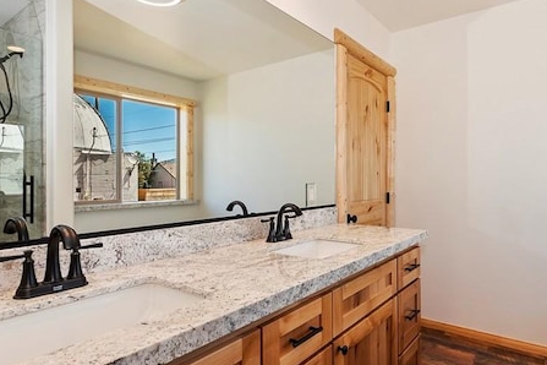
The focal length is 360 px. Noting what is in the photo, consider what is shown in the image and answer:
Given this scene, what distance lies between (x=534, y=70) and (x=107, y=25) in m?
2.65

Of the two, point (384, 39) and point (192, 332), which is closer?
point (192, 332)

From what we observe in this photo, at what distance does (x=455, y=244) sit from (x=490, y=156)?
28.6 inches

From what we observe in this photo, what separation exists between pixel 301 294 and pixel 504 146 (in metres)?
2.27

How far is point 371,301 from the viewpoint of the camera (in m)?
1.42

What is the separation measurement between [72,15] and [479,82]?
262 cm

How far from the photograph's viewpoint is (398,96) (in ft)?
9.86

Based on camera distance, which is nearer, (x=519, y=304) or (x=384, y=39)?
(x=519, y=304)

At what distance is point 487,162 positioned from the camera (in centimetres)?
256

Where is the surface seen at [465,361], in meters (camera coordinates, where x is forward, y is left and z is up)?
(2.31, -1.29, -1.20)

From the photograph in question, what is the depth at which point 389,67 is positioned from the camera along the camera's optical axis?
291 centimetres

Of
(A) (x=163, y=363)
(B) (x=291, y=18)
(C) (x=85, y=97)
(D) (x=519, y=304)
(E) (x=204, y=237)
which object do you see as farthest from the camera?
(D) (x=519, y=304)

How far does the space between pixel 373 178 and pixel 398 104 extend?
2.46 feet

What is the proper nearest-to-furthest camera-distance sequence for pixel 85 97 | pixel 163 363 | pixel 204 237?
pixel 163 363 → pixel 85 97 → pixel 204 237

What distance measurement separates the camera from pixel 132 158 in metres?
1.33

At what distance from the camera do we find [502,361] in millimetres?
2291

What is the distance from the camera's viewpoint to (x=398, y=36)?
300cm

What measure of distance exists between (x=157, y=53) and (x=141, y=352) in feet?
3.66

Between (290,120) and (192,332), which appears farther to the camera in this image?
(290,120)

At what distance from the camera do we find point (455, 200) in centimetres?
272

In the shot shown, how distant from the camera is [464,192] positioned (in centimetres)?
267

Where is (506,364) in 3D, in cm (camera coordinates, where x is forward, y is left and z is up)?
(226, -154, -120)

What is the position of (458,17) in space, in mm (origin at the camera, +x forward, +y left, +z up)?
(2669, -1450, 1289)
